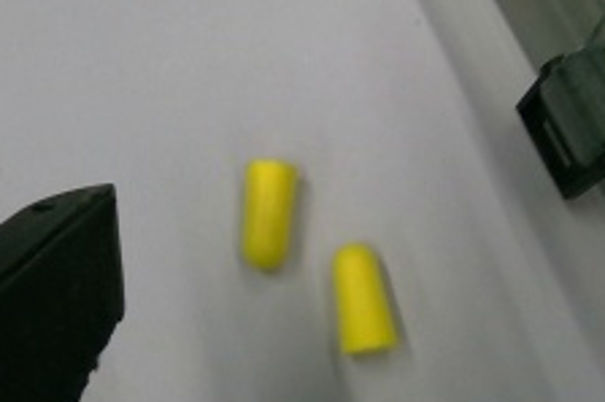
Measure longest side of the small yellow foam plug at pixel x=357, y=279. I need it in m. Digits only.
0.024

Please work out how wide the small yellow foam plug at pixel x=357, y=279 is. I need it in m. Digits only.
0.010

